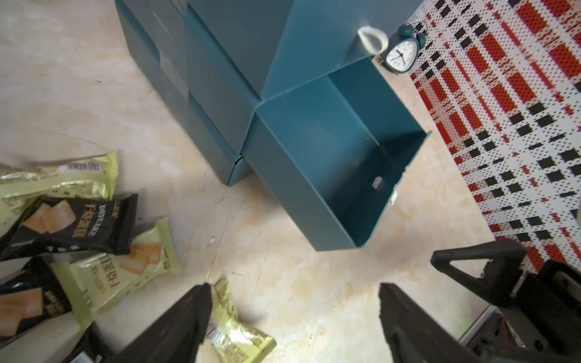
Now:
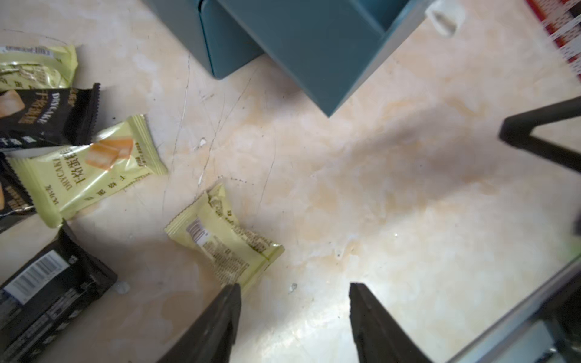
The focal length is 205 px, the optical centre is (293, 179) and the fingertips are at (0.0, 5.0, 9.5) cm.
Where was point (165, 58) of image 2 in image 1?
[187, 165]
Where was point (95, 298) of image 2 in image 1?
out of view
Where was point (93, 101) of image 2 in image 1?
[132, 211]
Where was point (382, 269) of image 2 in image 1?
[341, 348]
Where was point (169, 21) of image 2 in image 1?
[194, 137]
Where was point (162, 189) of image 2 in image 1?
[175, 284]
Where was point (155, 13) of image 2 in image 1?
[182, 125]
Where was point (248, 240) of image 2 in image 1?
[250, 336]
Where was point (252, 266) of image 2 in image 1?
[250, 357]
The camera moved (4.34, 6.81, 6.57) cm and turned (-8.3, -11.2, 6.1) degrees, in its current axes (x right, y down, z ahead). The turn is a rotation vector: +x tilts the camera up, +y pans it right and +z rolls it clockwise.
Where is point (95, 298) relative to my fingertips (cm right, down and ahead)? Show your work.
Same point in image 1: out of view, so can't triangulate
Depth by eye ≈ 13.5 cm
Right of the camera ≈ -13.2 cm
Down from the camera ≈ 7.4 cm
Offset = (right, down, depth) - fingertips = (-13.2, 7.4, 13.5) - (0.0, 5.0, 9.5) = (-13.2, 2.4, 4.0) cm
Between the fingers? no
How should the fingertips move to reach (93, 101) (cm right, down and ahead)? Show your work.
Same point in image 1: (132, 211)
Lens distortion: small
Corrected for the turn = (132, 211) rotated by (8.3, 11.2, -6.1) degrees = (193, 192)
Shift in x = 193 - 93 = 100 px
Pixels from centre = 193 - 293 = -100 px
Depth = (focal length × move right - pixels from centre × move ahead) / shift = (205 × 4.34 - (-100) × 6.57) / 100 = (889.7 - (-657)) / 100 = 1546.7 / 100 = 15.5 cm
Right of the camera ≈ -15.2 cm
Down from the camera ≈ -5.5 cm
Offset = (right, down, depth) - fingertips = (-15.2, -5.5, 15.5) - (0.0, 5.0, 9.5) = (-15.2, -10.5, 6.0) cm
Between the fingers? no
